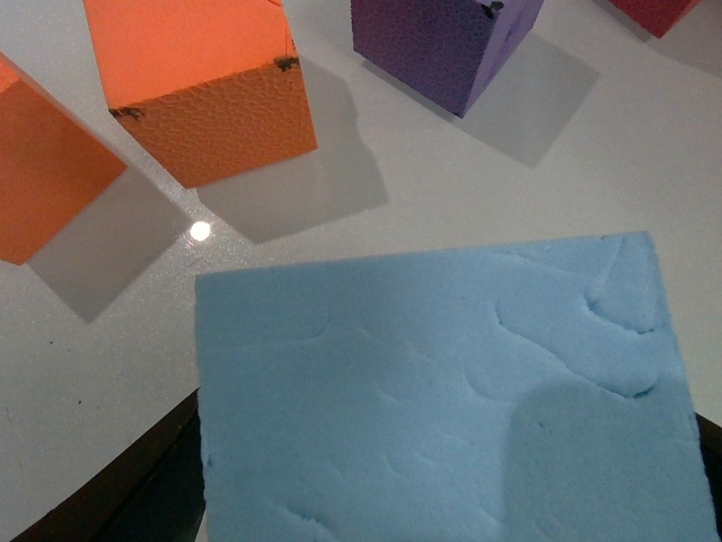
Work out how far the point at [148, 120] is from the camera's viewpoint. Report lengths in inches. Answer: 5
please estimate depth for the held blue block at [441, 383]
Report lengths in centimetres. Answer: 6
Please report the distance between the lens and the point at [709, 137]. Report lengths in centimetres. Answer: 19
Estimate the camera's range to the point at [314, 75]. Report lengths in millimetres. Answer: 204
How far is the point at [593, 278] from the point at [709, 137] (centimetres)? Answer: 19
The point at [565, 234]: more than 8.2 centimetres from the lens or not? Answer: yes
